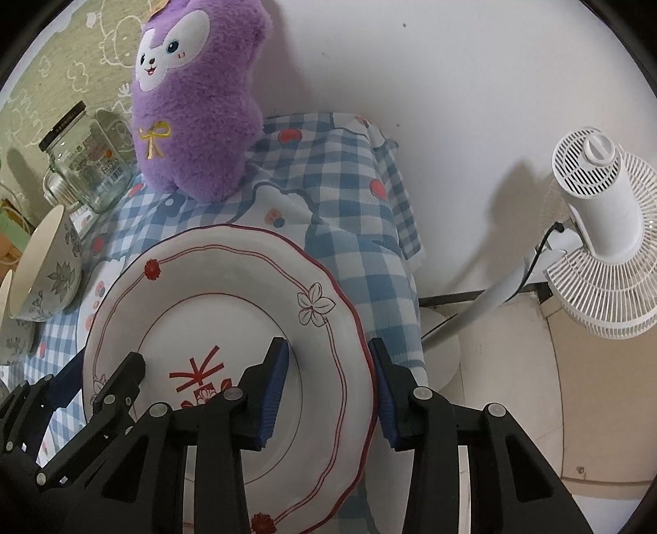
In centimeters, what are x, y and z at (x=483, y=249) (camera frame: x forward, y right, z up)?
(54.0, 38.8, 8.1)

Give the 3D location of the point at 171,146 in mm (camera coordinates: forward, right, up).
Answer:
(141, -115, 100)

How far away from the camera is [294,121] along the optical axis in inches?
9.04

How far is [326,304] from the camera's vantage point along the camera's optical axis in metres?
0.113

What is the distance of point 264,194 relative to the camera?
183 mm

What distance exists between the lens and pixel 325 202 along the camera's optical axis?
0.174 metres

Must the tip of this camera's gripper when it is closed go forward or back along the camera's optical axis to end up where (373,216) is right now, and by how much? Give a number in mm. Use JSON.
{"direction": "forward", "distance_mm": 38}

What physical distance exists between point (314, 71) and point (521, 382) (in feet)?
3.660

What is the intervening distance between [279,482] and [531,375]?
1.095 m

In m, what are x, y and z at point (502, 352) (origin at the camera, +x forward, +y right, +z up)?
(0.782, 0.680, -0.273)

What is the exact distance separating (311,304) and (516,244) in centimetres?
65.9

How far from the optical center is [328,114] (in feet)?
0.761

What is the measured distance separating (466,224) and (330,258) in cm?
43.3

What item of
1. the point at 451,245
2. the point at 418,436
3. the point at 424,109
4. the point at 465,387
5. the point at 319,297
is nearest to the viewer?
the point at 418,436

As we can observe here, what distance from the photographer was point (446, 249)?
0.538m

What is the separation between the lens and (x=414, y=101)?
9.11 inches

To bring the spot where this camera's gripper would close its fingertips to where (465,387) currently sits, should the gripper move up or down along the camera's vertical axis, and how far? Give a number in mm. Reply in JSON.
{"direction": "down", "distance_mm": 338}

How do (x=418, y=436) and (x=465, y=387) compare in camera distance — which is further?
(x=465, y=387)

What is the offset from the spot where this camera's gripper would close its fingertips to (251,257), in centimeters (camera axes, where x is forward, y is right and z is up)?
(0.2, -4.2, 4.9)

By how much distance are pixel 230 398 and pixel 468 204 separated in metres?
0.471

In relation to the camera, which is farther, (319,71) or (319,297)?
(319,71)

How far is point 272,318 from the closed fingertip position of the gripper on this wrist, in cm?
3.5

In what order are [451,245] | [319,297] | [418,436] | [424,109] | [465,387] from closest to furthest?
[418,436] → [319,297] → [424,109] → [451,245] → [465,387]

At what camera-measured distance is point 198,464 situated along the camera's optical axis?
46mm

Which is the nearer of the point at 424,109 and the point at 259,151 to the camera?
the point at 259,151

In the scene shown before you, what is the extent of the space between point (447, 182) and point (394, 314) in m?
0.325

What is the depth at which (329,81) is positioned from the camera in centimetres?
21.0
